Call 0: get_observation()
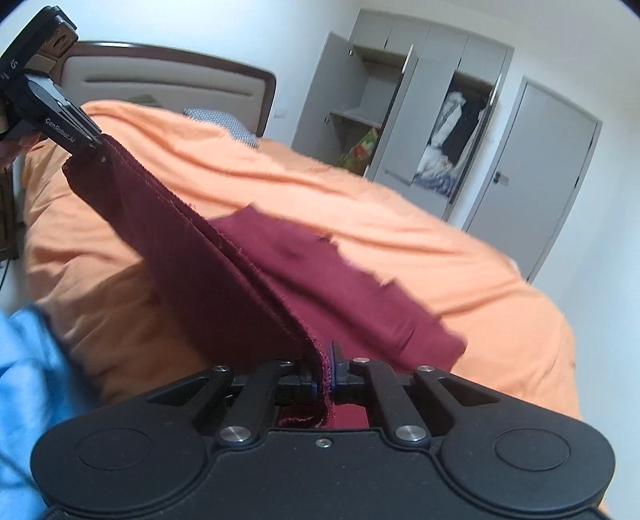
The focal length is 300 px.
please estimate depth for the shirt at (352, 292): around 45.1 centimetres
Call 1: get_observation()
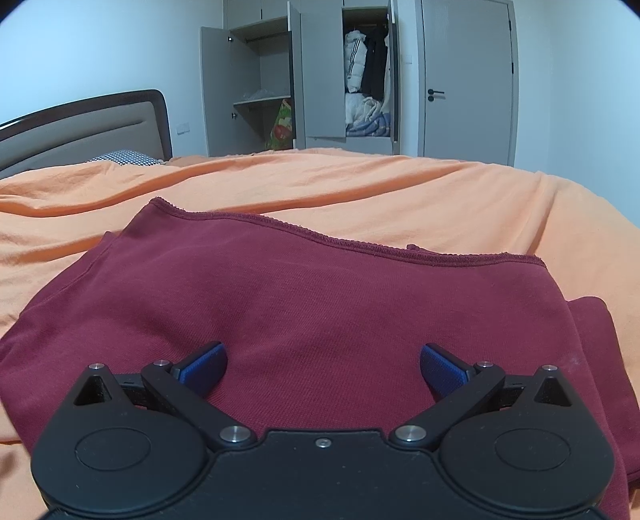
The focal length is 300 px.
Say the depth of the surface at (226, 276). around 18.7 centimetres
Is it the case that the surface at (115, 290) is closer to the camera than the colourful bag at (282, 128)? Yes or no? yes
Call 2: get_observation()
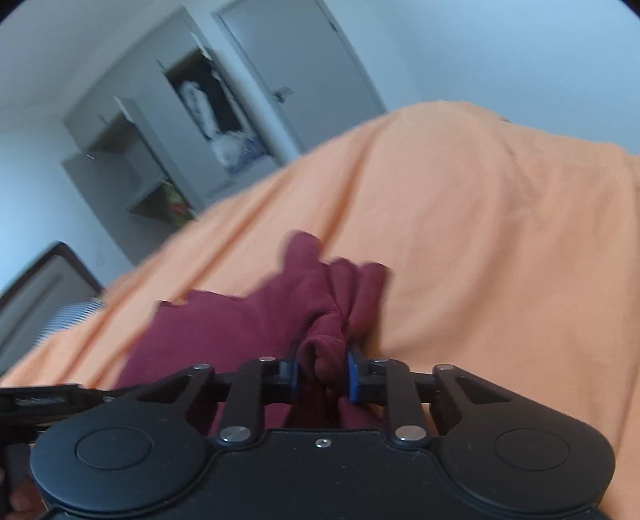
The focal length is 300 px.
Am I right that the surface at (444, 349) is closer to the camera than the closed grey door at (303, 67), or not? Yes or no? yes
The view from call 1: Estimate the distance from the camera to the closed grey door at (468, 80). around 192.6 centimetres
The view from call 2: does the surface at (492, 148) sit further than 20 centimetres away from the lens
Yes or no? yes
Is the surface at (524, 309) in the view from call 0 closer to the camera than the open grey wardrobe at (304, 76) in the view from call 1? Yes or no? yes
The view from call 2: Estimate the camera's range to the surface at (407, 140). around 42.9 centimetres
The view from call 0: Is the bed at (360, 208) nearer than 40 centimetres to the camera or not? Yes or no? no
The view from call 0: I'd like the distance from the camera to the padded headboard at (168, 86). around 143.9 centimetres
